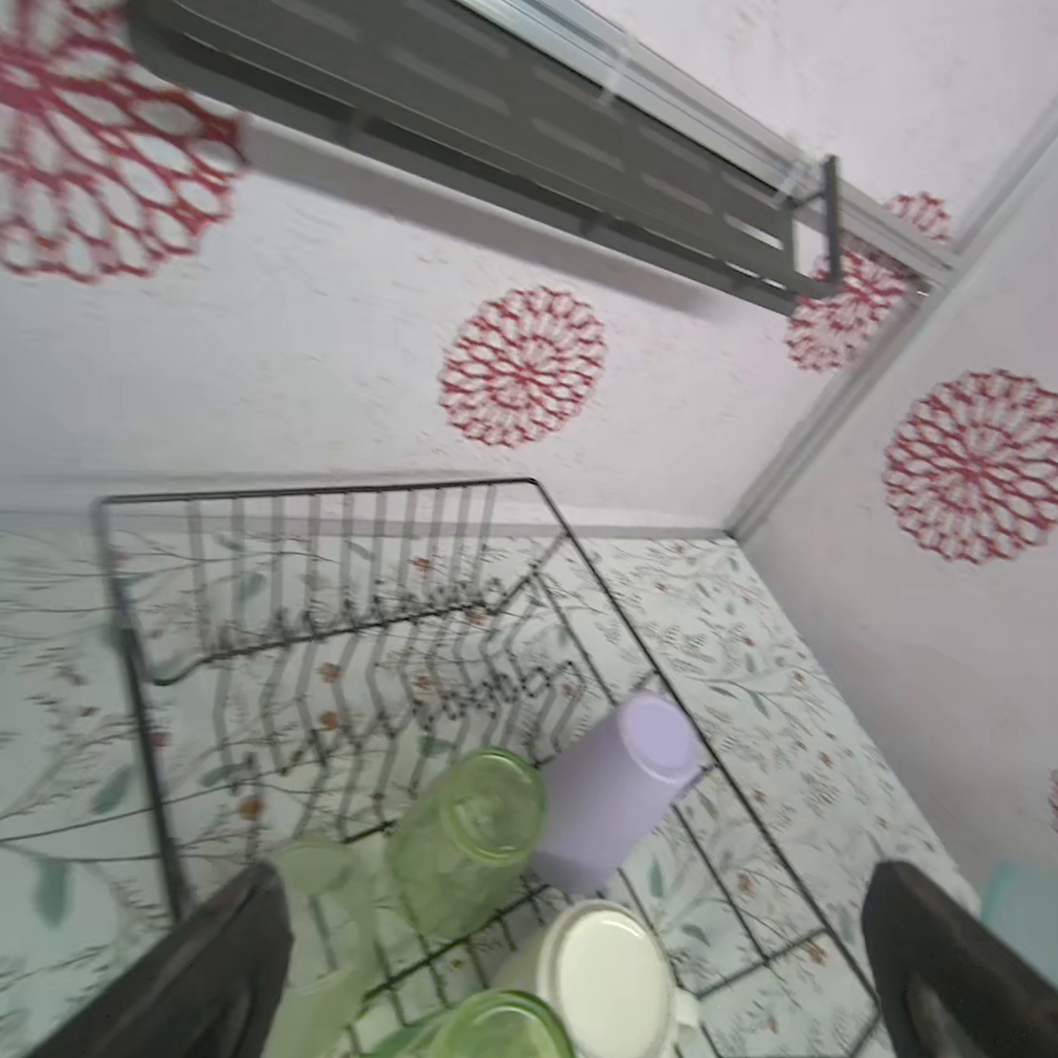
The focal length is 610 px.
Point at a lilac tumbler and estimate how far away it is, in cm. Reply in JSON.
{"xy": [615, 782], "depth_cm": 36.7}
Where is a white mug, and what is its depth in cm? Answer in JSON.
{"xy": [591, 965], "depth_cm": 32.4}
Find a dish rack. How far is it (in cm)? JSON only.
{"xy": [352, 632], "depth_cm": 51.4}
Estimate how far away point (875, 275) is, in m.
0.709
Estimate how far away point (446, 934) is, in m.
0.379
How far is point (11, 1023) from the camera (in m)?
0.292
